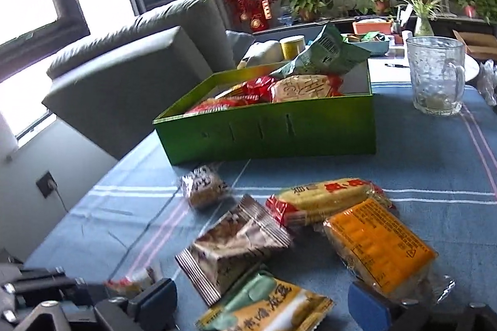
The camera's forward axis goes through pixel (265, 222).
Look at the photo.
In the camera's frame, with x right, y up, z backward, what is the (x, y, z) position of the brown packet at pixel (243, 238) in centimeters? [-1.5, -2.3, -24.6]
